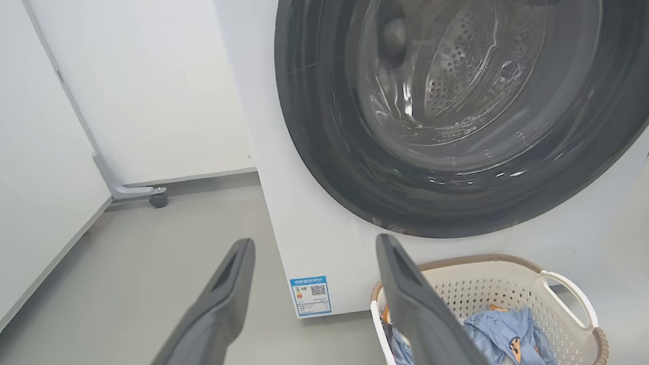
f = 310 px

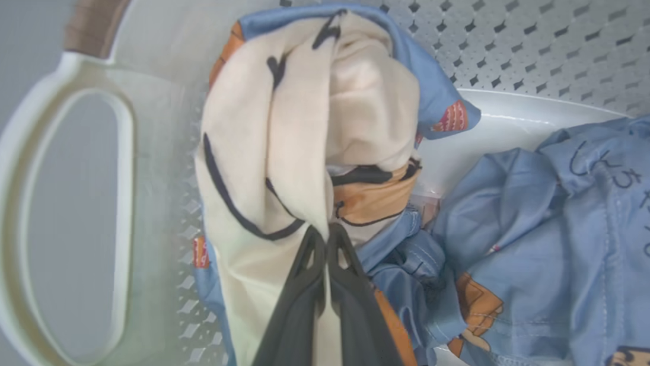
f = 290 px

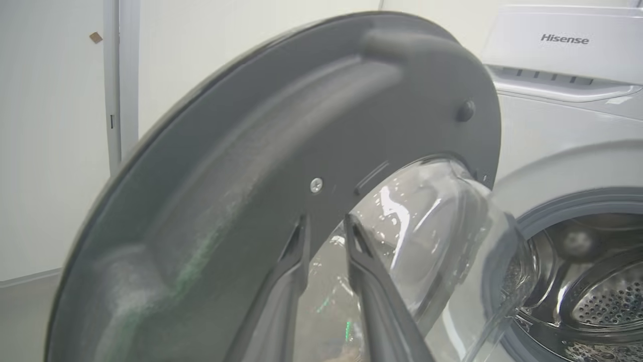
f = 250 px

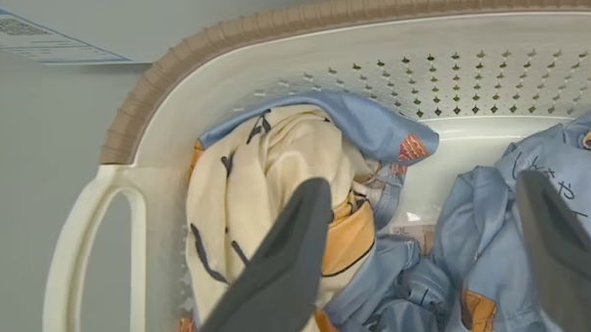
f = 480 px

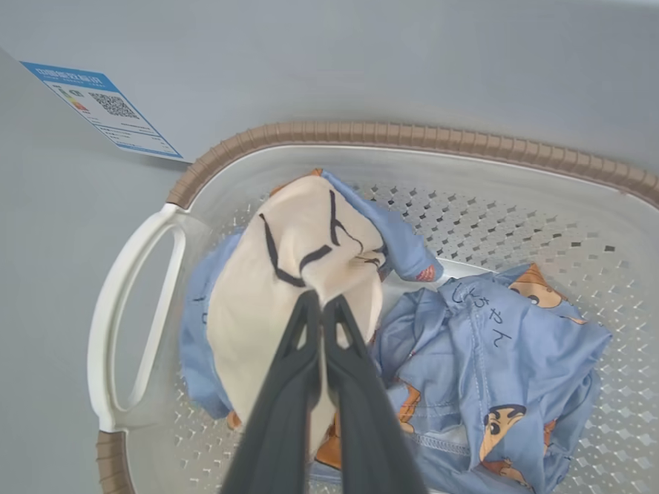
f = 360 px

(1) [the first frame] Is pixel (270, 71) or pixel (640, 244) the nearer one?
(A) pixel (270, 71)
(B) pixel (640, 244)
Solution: A
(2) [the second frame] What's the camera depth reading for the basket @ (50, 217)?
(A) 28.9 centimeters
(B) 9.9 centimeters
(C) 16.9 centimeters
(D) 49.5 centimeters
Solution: A
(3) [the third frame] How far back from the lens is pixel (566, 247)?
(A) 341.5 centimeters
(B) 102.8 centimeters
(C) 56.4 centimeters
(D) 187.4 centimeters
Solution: C
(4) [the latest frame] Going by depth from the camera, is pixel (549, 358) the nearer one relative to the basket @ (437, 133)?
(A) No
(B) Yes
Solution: A
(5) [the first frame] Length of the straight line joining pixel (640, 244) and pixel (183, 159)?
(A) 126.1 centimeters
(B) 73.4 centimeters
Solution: A
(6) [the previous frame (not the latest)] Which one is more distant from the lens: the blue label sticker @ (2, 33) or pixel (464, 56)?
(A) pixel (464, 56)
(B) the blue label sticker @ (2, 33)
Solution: B
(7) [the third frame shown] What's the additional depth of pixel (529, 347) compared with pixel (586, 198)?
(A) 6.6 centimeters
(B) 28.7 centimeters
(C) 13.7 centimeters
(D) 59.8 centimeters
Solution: A
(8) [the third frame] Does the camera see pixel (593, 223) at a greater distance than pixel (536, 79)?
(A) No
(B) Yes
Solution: B
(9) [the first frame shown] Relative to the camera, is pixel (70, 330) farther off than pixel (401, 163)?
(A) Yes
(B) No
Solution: A
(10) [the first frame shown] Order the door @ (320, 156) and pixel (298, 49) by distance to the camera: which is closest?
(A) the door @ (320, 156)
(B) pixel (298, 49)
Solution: B
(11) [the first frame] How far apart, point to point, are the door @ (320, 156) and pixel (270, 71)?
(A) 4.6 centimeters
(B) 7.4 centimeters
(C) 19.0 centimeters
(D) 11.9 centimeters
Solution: D
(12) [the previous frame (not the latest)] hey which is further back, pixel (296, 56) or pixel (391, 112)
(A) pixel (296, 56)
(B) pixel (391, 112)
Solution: B
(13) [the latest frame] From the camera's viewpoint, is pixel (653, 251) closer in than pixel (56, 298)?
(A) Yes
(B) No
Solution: A
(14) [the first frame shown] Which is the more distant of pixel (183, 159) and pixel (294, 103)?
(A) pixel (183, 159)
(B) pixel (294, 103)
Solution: A
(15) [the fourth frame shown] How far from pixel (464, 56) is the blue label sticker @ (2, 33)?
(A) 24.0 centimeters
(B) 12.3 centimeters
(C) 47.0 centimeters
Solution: A
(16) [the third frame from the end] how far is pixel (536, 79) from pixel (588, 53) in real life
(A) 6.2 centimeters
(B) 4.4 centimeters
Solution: A
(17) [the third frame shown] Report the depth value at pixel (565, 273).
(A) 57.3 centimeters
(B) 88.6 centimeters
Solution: A
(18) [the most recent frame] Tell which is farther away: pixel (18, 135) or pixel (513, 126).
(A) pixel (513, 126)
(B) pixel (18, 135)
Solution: B
